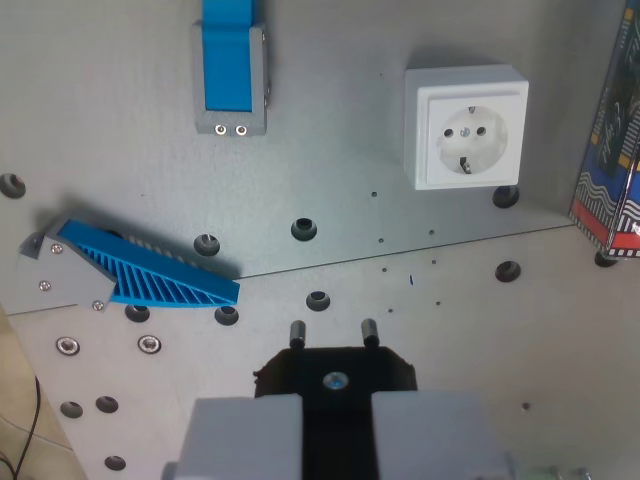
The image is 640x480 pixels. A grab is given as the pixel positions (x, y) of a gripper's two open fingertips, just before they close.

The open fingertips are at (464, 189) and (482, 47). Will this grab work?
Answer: Yes

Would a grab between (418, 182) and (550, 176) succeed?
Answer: No

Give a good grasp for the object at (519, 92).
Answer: [[391, 128], [528, 120]]

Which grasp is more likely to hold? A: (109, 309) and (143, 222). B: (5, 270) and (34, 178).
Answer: A

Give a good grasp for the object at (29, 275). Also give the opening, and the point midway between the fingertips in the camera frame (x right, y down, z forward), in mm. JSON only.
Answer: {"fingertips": [[124, 305], [148, 233]], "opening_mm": 64, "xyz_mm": [-133, 18, 431]}

